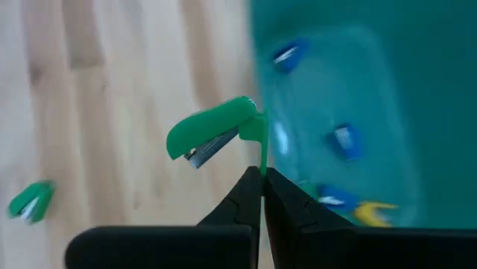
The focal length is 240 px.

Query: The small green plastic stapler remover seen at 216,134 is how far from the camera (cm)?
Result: 10.0 centimeters
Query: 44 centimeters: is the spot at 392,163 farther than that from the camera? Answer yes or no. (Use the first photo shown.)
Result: No
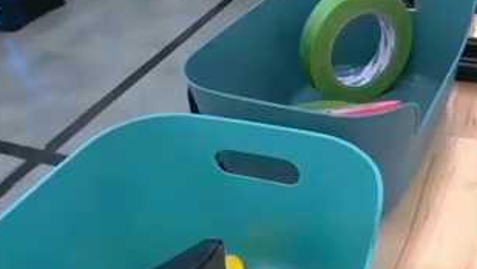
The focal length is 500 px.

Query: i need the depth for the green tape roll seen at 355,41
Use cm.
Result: 54.1 centimeters
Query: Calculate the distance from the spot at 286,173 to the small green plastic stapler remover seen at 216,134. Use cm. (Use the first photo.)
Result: 17.4 centimeters
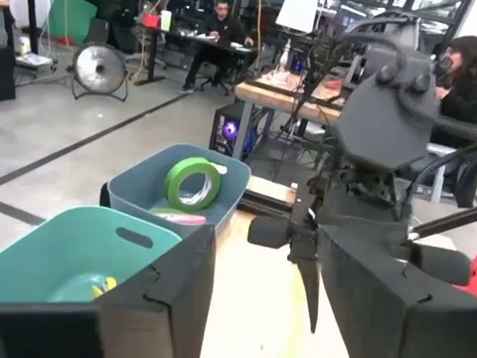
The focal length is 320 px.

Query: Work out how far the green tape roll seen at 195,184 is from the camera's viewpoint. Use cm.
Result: 70.8 centimeters
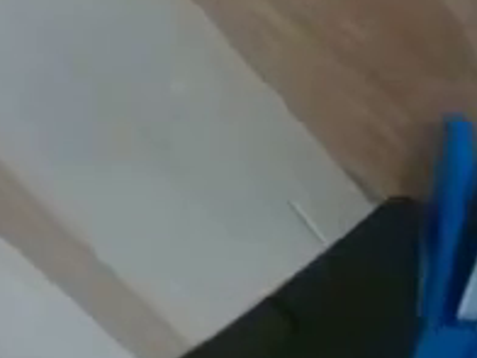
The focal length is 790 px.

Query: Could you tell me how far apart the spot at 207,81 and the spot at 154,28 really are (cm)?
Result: 1.0 centimeters
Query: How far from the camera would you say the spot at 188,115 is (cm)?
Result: 11.1 centimeters
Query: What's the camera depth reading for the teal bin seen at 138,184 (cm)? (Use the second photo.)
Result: 35.3 centimeters
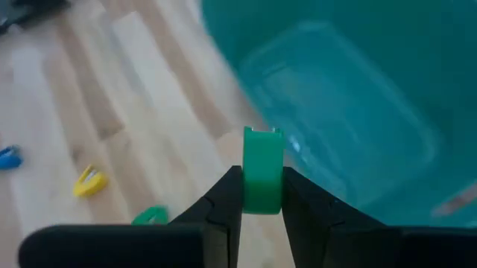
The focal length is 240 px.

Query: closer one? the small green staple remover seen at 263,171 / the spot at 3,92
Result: The small green staple remover seen at 263,171
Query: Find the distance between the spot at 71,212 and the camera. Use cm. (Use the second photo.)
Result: 31.8 centimeters
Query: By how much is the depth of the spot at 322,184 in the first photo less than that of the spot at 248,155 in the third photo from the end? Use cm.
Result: 234.9 centimeters
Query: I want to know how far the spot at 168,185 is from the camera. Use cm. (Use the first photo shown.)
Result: 25.4 centimeters
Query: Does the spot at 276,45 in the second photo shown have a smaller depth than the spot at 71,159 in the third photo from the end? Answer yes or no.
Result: Yes
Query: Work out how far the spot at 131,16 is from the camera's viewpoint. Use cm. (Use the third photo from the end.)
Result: 486.8 centimeters
